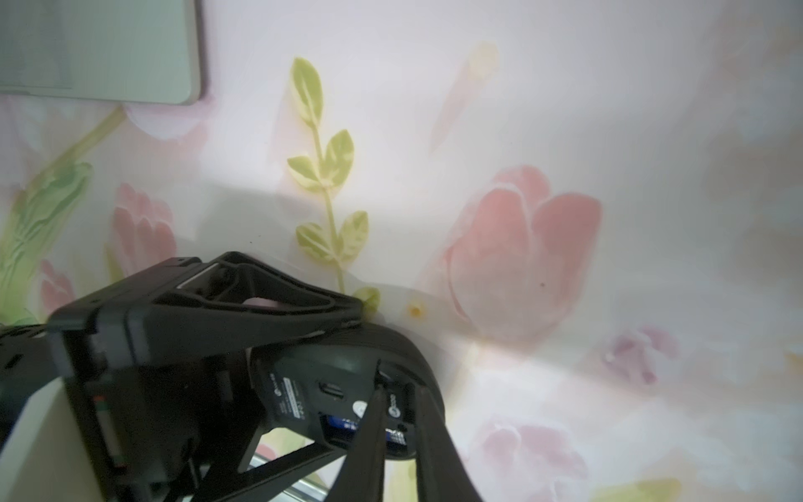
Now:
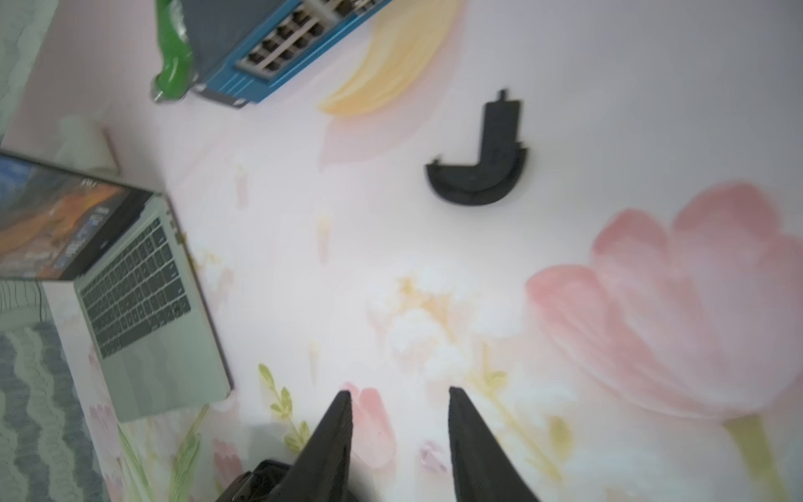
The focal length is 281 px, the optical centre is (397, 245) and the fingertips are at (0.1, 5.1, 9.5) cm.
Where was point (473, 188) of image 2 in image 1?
out of view
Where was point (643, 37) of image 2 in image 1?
out of view
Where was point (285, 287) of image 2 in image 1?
out of view
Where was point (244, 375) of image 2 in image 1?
[246, 75]
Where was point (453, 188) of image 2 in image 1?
out of view
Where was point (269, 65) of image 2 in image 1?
out of view
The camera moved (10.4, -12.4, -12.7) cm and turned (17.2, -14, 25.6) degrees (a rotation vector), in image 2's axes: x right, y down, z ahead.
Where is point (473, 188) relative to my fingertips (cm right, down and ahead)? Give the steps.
In image 1: out of view, so can't triangulate
Depth by eye ≈ 16.1 cm
Right of the camera ≈ 4.4 cm
Down from the camera ≈ -3.1 cm
Offset = (right, down, depth) - fingertips = (4.4, -3.1, 16.1) - (0.1, 5.1, 9.5) = (4.3, -8.2, 6.6) cm
Between the fingers? no
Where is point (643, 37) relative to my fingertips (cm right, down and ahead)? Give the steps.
In image 1: out of view, so can't triangulate
Depth by eye ≈ 12.7 cm
Right of the camera ≈ 11.1 cm
Down from the camera ≈ -8.8 cm
Offset = (right, down, depth) - fingertips = (11.1, -8.8, 12.7) - (0.1, 5.1, 9.5) = (11.0, -13.9, 3.2) cm
Between the fingers? no
